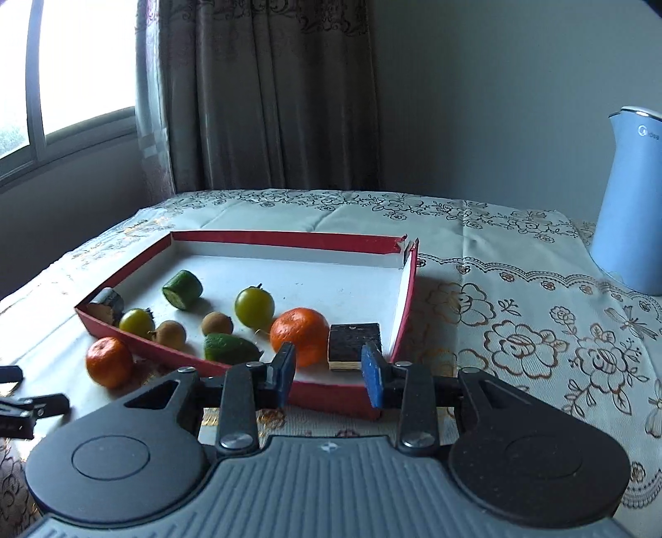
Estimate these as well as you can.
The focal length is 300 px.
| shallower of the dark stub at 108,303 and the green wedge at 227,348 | the green wedge |
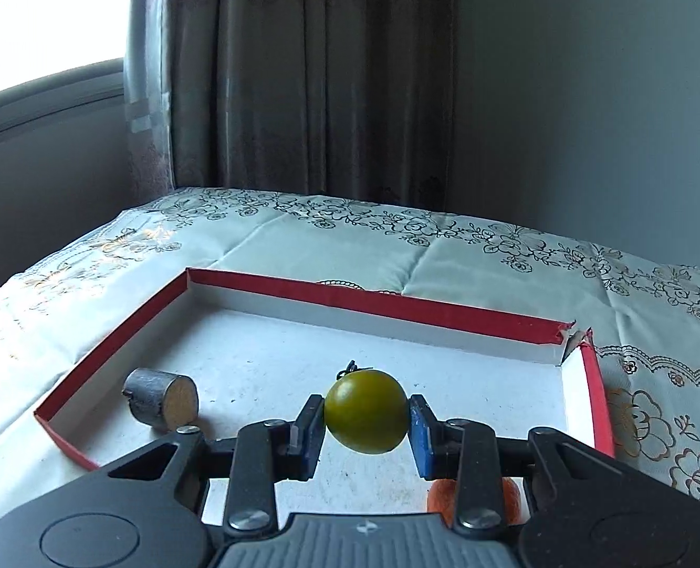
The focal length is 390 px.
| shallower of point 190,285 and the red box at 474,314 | the red box at 474,314 |
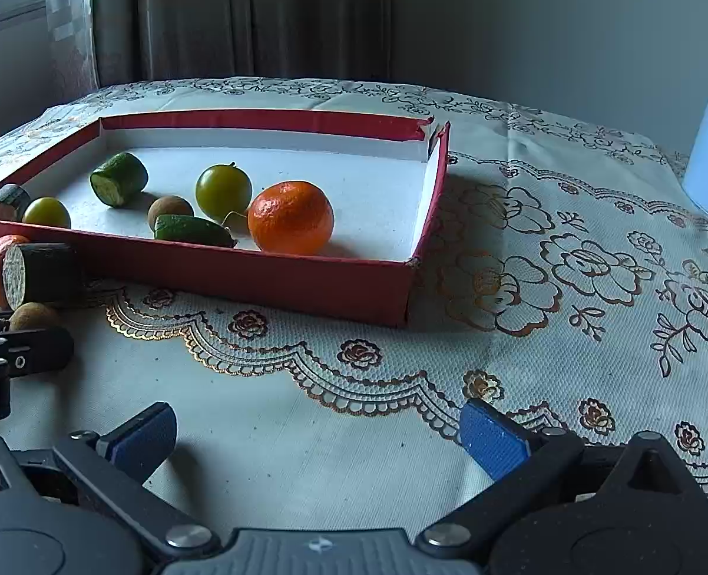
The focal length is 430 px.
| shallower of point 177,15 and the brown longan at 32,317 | the brown longan at 32,317 |
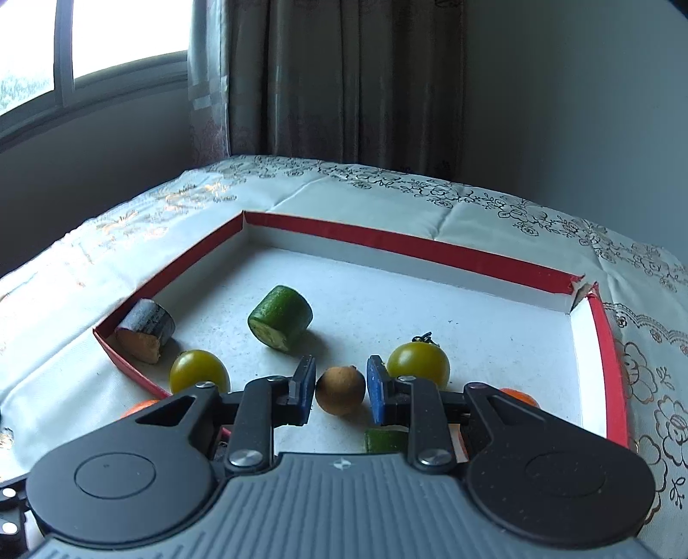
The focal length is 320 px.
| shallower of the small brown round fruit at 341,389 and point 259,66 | the small brown round fruit at 341,389 |
